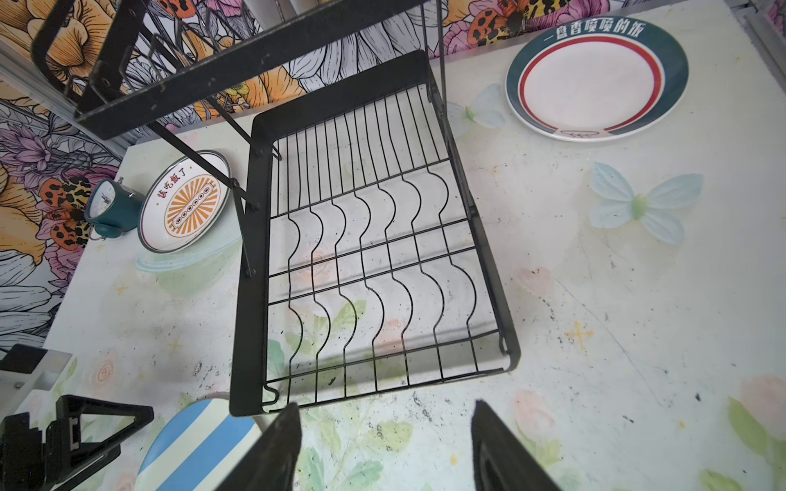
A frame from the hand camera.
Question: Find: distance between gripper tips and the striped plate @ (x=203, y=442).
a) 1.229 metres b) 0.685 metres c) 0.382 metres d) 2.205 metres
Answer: c

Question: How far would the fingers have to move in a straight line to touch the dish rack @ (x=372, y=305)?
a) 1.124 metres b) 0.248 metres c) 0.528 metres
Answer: b

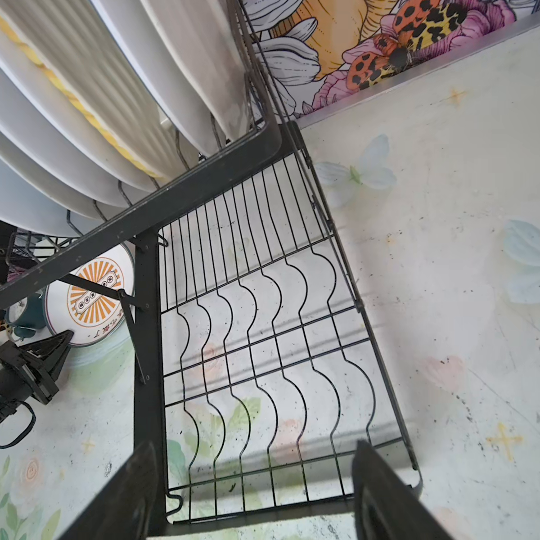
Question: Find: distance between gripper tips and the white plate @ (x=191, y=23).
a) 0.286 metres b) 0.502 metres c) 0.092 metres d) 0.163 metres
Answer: d

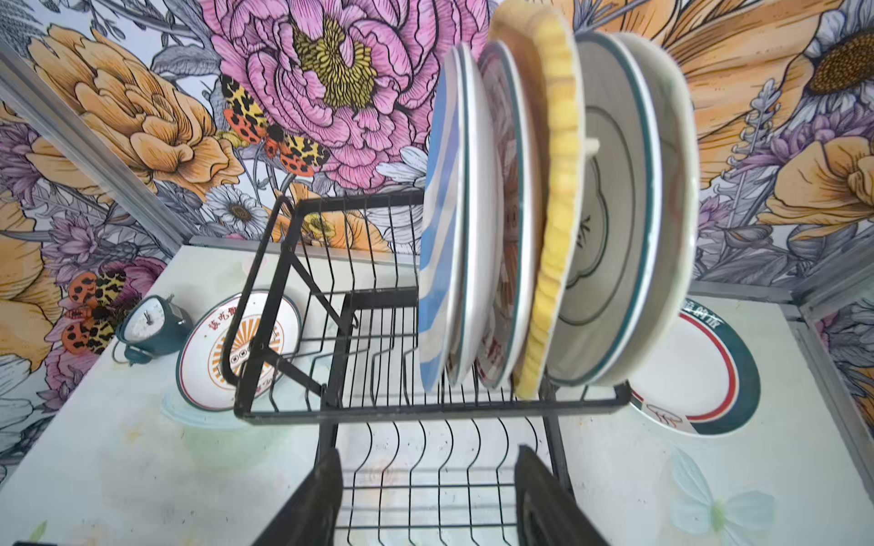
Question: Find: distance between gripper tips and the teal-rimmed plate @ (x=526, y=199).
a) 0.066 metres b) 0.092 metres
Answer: b

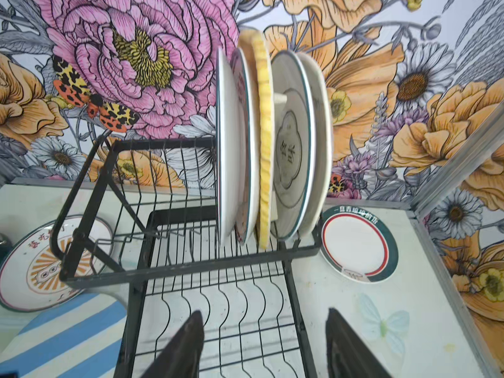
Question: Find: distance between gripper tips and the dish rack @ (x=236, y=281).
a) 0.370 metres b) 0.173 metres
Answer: a

